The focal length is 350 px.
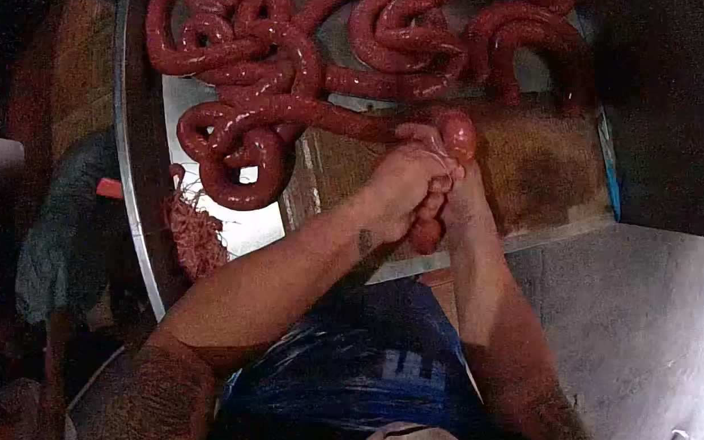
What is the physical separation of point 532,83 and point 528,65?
34mm

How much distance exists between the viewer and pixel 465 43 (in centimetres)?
49.1

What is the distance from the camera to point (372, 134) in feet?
1.627

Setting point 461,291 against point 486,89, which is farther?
point 486,89

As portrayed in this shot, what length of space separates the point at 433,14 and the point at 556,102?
0.257 m

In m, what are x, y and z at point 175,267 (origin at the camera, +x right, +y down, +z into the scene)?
(-0.283, 0.069, 0.500)

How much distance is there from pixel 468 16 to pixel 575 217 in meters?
0.401

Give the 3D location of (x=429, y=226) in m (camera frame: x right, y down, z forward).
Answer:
(0.088, 0.007, 0.391)

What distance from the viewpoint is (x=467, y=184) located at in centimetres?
38.7

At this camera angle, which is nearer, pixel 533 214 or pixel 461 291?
pixel 461 291

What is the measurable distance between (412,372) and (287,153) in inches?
13.68

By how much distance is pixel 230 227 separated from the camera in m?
0.521

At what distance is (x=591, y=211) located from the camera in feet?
1.739

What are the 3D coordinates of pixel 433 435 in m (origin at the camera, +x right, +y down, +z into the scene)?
(0.053, 0.149, 0.203)

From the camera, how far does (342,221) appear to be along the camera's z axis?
32.3 centimetres

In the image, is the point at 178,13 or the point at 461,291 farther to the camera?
the point at 178,13

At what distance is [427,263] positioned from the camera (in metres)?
0.530

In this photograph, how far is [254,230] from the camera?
523 millimetres

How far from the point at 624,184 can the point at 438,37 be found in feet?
1.496

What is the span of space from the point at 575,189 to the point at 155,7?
2.755 feet

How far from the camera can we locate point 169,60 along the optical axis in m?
0.485
